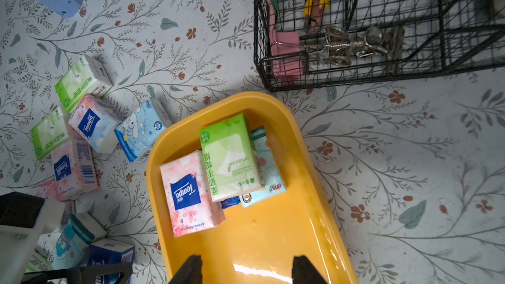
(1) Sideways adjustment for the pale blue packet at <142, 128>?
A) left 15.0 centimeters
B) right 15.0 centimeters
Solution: A
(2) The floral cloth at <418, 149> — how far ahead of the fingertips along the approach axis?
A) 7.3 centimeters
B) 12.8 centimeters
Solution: B
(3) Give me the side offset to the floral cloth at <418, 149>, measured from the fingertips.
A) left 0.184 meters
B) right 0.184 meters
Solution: B
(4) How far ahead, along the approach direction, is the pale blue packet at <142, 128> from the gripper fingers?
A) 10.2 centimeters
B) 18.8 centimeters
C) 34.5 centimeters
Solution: B
